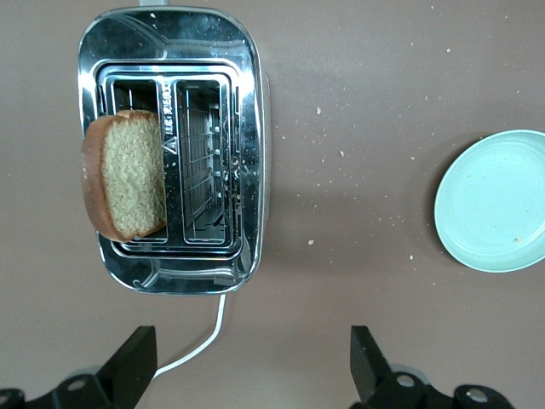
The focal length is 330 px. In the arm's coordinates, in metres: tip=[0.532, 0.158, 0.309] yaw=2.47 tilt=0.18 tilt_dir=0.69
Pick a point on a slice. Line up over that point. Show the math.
Slice: pixel (122, 151)
Spot straight below the gripper: (275, 194)
Error right in the picture: about -0.109 m
Error up in the picture: about 0.082 m
Picture right, in the arm's axes = (cos(yaw), sin(yaw)) = (cos(2.47), sin(2.47)) = (-0.783, 0.622)
Picture up, in the arm's axes = (-sin(yaw), cos(yaw)) = (-0.622, -0.783)
Move = error right * picture right + error up * picture up = -0.109 * (-0.783, 0.622) + 0.082 * (-0.622, -0.783) = (0.034, -0.132) m
New position = tip + move = (0.532, 0.158) + (0.034, -0.132) = (0.566, 0.026) m
Length of the move = sqrt(0.034^2 + (-0.132)^2) = 0.136 m
Already lined up (within 0.02 m)? 0.136 >= 0.02, so no
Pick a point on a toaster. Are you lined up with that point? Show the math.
Toaster: pixel (184, 64)
Spot straight below the gripper: (275, 194)
Error right in the picture: about -0.063 m
Error up in the picture: about 0.147 m
Picture right, in the arm's axes = (cos(yaw), sin(yaw)) = (cos(2.47), sin(2.47)) = (-0.783, 0.622)
Picture up, in the arm's axes = (-sin(yaw), cos(yaw)) = (-0.622, -0.783)
Move = error right * picture right + error up * picture up = -0.063 * (-0.783, 0.622) + 0.147 * (-0.622, -0.783) = (-0.042, -0.154) m
New position = tip + move = (0.532, 0.158) + (-0.042, -0.154) = (0.490, 0.004) m
Length of the move = sqrt((-0.042)^2 + (-0.154)^2) = 0.160 m
Lined up (within 0.02 m)? 0.160 >= 0.02, so no
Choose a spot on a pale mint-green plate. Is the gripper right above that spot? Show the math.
Pale mint-green plate: pixel (490, 193)
Spot straight below the gripper: (275, 194)
Error right in the picture: about 0.302 m
Error up in the picture: about -0.003 m
Picture right, in the arm's axes = (cos(yaw), sin(yaw)) = (cos(2.47), sin(2.47)) = (-0.783, 0.622)
Picture up, in the arm's axes = (-sin(yaw), cos(yaw)) = (-0.622, -0.783)
Move = error right * picture right + error up * picture up = 0.302 * (-0.783, 0.622) + (-0.003) * (-0.622, -0.783) = (-0.235, 0.190) m
New position = tip + move = (0.532, 0.158) + (-0.235, 0.190) = (0.297, 0.348) m
Length of the move = sqrt((-0.235)^2 + 0.190^2) = 0.302 m
Lined up (within 0.02 m)? 0.302 >= 0.02, so no
